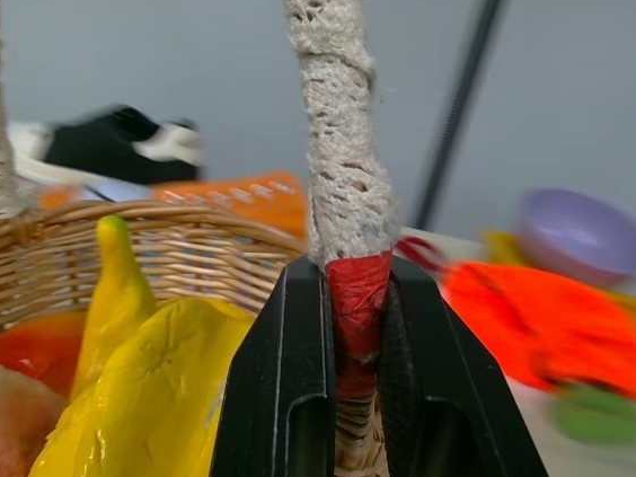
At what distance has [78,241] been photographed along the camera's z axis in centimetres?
22.2

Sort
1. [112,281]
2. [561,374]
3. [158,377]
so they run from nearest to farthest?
[158,377] < [112,281] < [561,374]

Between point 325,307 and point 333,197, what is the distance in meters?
0.021

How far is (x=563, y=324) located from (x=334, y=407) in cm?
36.7

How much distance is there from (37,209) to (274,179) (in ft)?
0.729

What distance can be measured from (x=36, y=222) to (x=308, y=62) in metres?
0.182

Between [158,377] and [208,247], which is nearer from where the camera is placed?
[158,377]

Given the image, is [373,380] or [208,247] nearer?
[373,380]

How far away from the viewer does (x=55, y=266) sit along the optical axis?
0.219 meters

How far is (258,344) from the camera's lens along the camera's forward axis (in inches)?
2.61

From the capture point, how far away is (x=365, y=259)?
0.256 feet

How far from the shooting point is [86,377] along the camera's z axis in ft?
0.595

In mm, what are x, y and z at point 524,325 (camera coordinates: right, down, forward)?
(168, 71, 364)

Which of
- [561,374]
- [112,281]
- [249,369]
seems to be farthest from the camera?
[561,374]

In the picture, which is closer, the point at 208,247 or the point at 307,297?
the point at 307,297

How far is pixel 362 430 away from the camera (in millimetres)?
95

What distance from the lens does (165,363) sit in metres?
0.130

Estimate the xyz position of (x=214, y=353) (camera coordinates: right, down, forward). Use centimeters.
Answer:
(-3.4, 3.7, 14.3)

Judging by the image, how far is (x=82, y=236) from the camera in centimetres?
22.2

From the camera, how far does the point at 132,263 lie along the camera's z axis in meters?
0.196

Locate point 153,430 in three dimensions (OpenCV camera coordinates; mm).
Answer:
(-45, 52, 118)

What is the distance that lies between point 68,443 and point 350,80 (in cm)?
11.6
